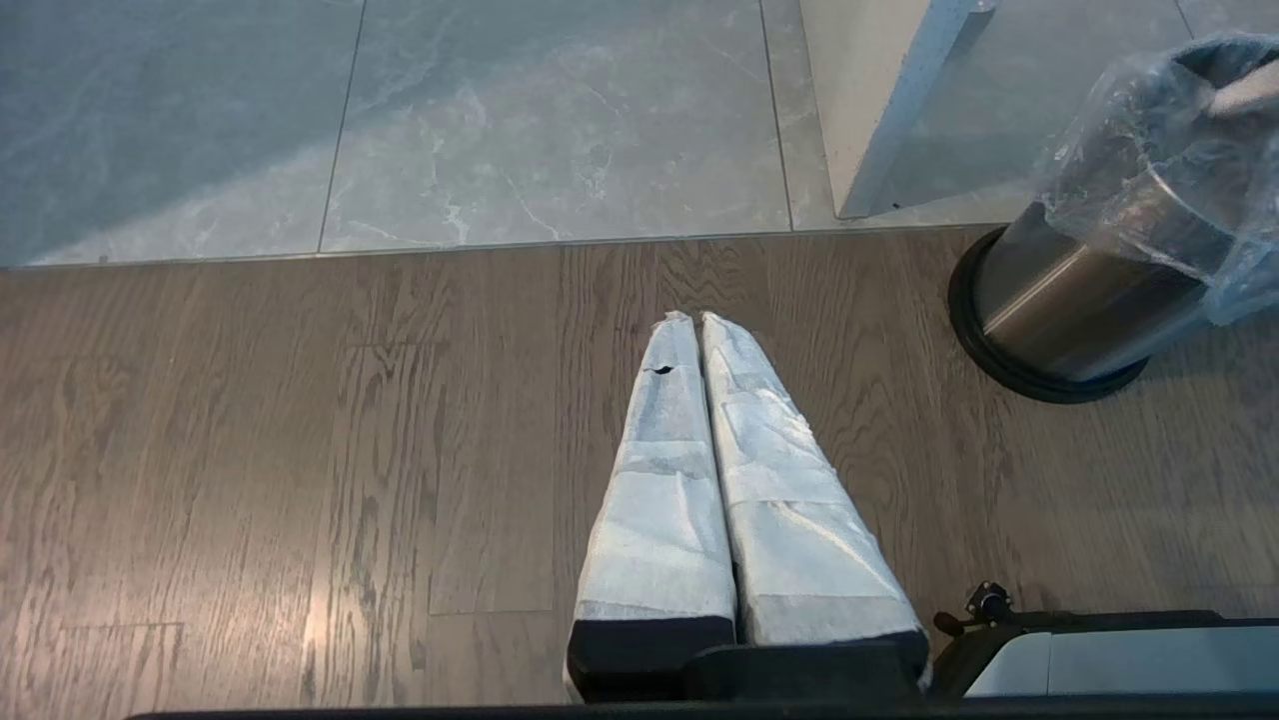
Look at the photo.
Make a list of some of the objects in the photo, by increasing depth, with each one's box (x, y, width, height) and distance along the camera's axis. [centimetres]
1. clear plastic bag: [1036, 34, 243, 290]; 49.7 cm
2. metal trash can: [948, 36, 331, 367]; 50.3 cm

